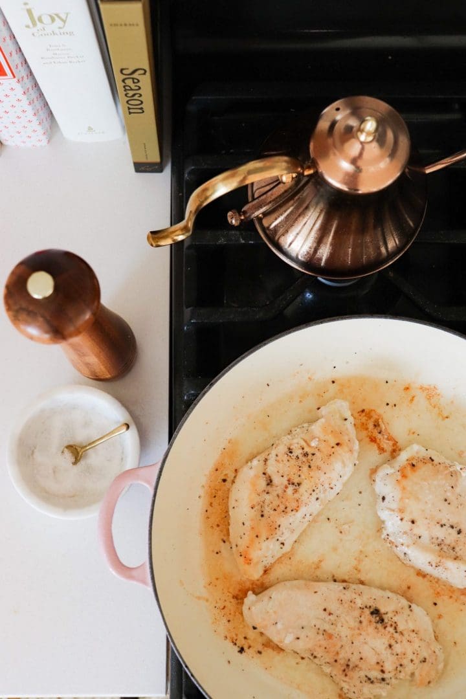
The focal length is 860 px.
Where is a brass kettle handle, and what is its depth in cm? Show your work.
Position in the image: (224, 187)
Endpoints: (147, 237), (296, 158)
Size in the image = √((296 - 147)² + (237 - 158)²) = 169 px
True size ≈ 12.9 cm
Depth = focal length × true size / size in the image = 860 × 12.9 / 169 = 65.6 cm
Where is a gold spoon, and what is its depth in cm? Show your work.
Position in the image: (99, 439)
Endpoints: (62, 453), (129, 425)
Size in the image = √((129 - 62)² + (453 - 425)²) = 73 px
True size ≈ 6.6 cm
Depth = focal length × true size / size in the image = 860 × 6.6 / 73 = 77.8 cm
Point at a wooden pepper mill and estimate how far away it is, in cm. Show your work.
Position in the image: (69, 314)
Endpoints: (19, 263), (128, 369)
Size in the image = √((128 - 19)² + (369 - 263)²) = 152 px
True size ≈ 11.7 cm
Depth = focal length × true size / size in the image = 860 × 11.7 / 152 = 66.2 cm
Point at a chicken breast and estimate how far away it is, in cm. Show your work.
Position in the image: (289, 487)
Endpoints: (236, 559), (348, 405)
Size in the image = √((348 - 236)² + (559 - 405)²) = 190 px
True size ≈ 18.2 cm
Depth = focal length × true size / size in the image = 860 × 18.2 / 190 = 82.4 cm
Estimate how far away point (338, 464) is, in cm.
82.2
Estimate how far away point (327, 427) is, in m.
0.83
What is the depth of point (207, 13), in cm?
83.7
